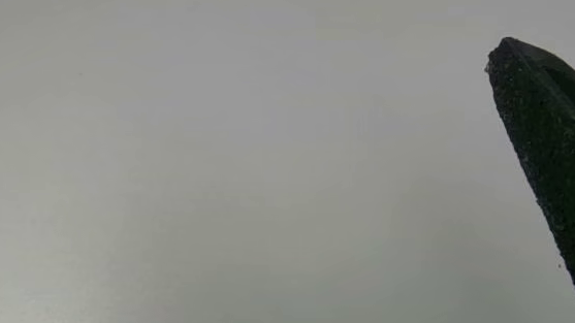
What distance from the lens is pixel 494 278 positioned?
0.819ft

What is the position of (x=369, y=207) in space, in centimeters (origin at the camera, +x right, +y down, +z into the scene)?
(3.0, 1.7, 26.8)

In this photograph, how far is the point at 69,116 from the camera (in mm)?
295

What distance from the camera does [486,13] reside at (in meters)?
0.353

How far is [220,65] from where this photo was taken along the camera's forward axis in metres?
0.321

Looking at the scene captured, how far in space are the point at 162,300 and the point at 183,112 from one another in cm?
9.3

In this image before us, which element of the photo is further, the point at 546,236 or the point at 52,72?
the point at 52,72

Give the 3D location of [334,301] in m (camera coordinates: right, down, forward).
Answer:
(0.015, 0.047, 0.240)

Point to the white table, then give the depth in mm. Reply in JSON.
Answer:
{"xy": [185, 20], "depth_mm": 345}

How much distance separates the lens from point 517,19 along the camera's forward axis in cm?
35.1

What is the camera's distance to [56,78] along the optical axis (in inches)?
12.28

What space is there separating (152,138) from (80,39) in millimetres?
85

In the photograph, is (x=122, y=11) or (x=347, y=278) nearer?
(x=347, y=278)

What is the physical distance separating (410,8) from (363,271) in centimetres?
16.3

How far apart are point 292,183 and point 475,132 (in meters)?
0.082

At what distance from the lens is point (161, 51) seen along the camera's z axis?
32.7 centimetres

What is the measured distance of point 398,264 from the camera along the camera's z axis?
25.1 centimetres

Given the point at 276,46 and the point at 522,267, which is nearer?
the point at 522,267
